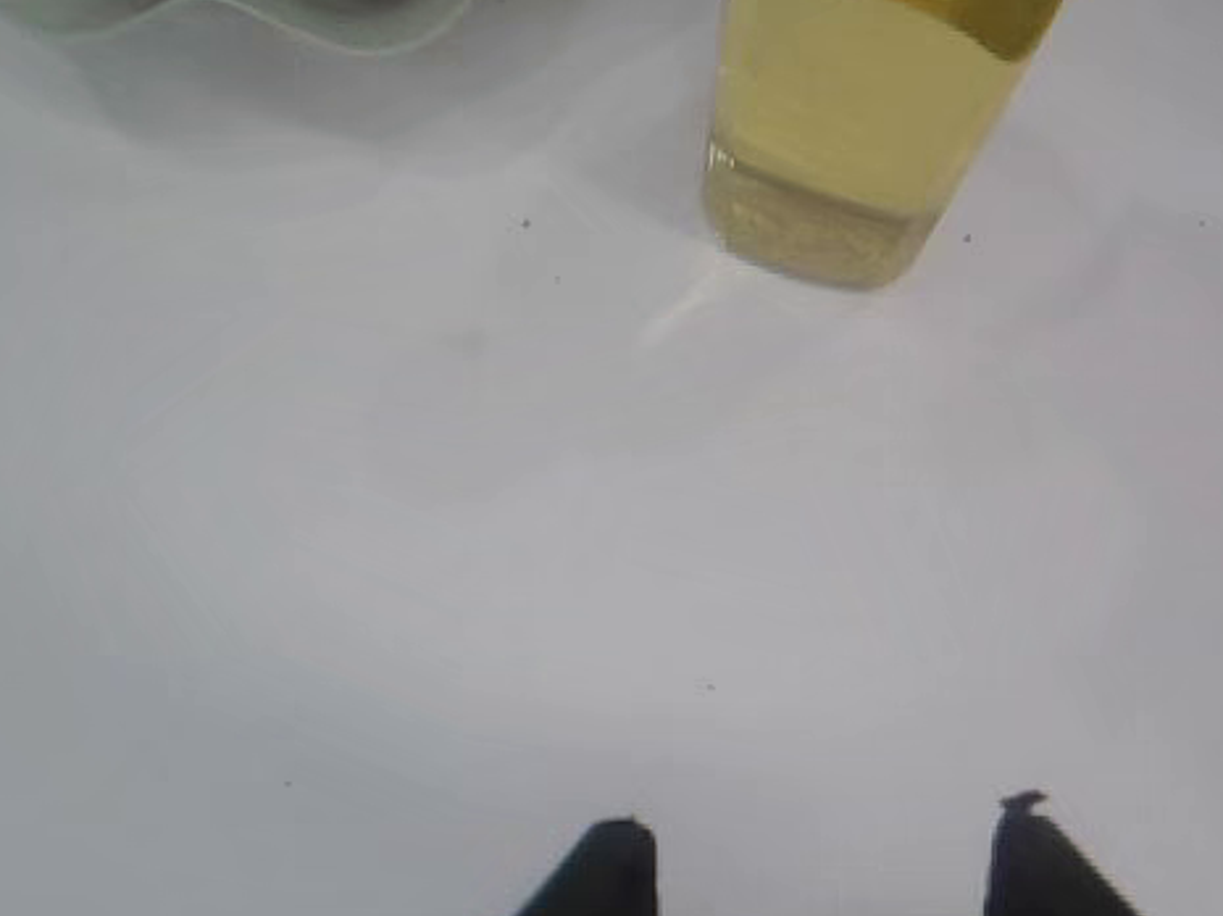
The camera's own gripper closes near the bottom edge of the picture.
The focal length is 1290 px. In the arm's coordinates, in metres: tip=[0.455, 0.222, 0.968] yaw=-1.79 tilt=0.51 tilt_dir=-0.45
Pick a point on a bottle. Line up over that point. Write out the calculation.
Bottle: pixel (861, 88)
Where the gripper would land: (704, 799)
Error right in the image ≈ 0.022 m
Error up in the image ≈ 0.140 m
Image right, in the arm's axes = (cos(yaw), sin(yaw)) = (cos(-1.79), sin(-1.79)) = (-0.217, -0.976)
Image up, in the arm's axes = (-sin(yaw), cos(yaw)) = (0.976, -0.217)
Move = error right × image right + error up × image up = 0.022 × (-0.217, -0.976) + 0.140 × (0.976, -0.217) = (0.132, -0.052) m
Target = tip + move = (0.455, 0.222) + (0.132, -0.052) = (0.587, 0.170) m
Length of the move = √(0.132² + (-0.052)²) = 0.142 m
Lined up before moving (within 0.02 m)? 0.142 ≥ 0.02, so no
